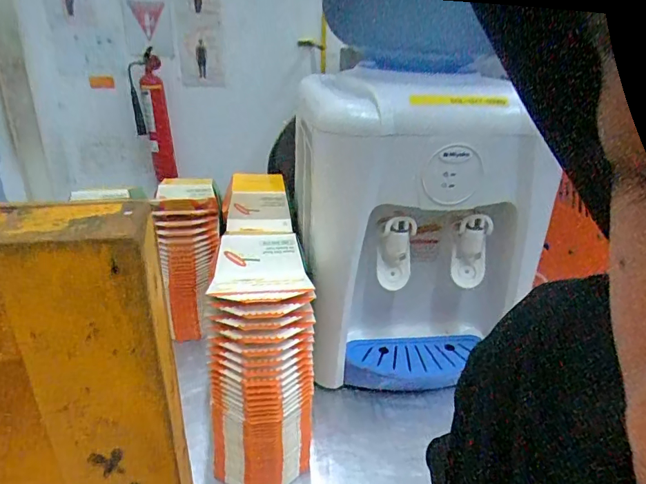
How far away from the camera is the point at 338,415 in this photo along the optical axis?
2.016 feet

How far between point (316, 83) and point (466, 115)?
1.132ft

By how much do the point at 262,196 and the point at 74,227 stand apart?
61.9cm

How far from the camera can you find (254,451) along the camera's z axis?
0.47m

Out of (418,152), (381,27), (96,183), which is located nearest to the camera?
(418,152)

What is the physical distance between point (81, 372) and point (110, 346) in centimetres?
1.9

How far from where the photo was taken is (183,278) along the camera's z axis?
704 millimetres

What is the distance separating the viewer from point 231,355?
44.8 centimetres

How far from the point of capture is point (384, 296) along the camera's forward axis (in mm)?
639

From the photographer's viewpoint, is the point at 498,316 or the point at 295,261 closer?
the point at 295,261

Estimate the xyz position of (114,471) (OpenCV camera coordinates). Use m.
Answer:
(-0.101, 0.111, 0.222)

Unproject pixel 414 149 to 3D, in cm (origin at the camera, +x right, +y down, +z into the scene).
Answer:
(10.1, -10.2, 50.7)

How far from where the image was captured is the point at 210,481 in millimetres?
521

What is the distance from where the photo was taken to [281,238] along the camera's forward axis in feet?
1.89

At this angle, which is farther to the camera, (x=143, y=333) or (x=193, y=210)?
(x=193, y=210)

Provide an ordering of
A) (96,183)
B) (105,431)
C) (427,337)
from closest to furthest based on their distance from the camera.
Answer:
(105,431) < (427,337) < (96,183)

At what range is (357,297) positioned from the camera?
0.61m

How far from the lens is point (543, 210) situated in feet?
1.87

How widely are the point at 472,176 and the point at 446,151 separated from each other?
0.151 feet

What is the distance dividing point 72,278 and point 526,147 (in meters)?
0.51

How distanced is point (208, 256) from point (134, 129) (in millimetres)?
1619

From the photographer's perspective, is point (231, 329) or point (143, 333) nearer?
point (143, 333)

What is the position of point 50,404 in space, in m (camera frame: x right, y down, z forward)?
(-0.119, 0.071, 0.200)
